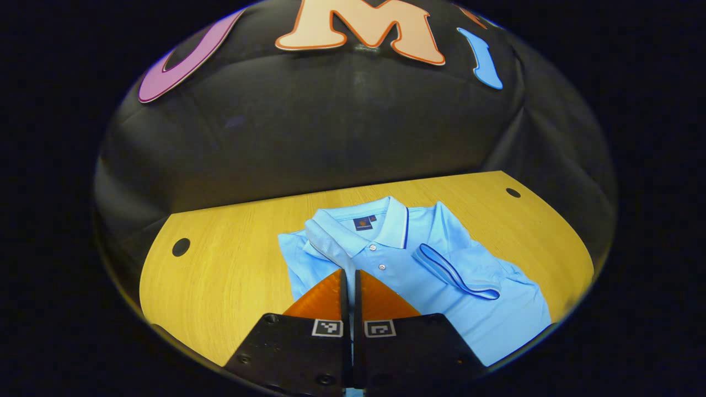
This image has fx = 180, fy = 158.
light blue polo shirt (x, y) ... (x=441, y=286)
depth reading for the wooden table located at (x=220, y=270) (inches) ... 7.5
